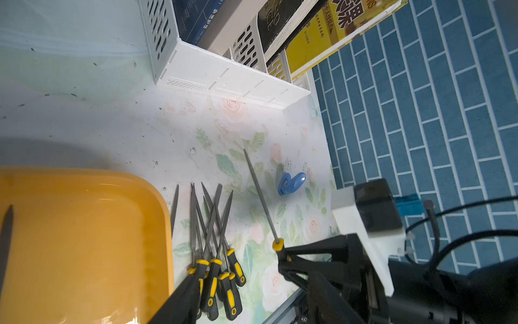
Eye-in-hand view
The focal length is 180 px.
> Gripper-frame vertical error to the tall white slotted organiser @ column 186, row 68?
up by 0.097 meters
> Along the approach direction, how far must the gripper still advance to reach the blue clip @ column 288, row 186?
approximately 0.300 meters
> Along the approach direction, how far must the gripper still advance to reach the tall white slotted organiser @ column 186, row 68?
approximately 0.232 meters
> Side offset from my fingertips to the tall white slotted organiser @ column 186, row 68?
left by 0.095 meters
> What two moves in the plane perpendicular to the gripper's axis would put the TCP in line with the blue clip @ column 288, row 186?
right by 0.082 meters, down by 0.126 meters
